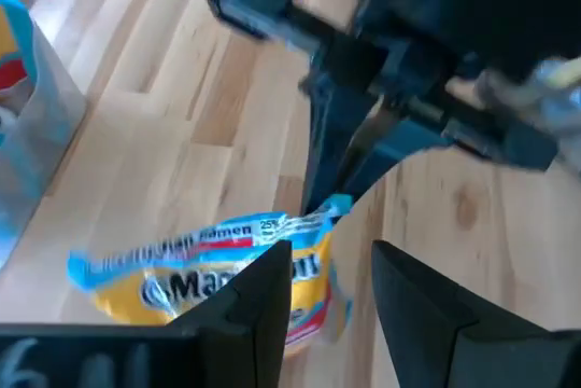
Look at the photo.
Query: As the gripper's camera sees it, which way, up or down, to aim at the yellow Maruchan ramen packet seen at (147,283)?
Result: down
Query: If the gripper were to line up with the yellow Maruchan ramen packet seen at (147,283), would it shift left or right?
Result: left
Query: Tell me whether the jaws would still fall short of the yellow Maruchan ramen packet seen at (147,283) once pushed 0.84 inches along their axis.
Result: yes
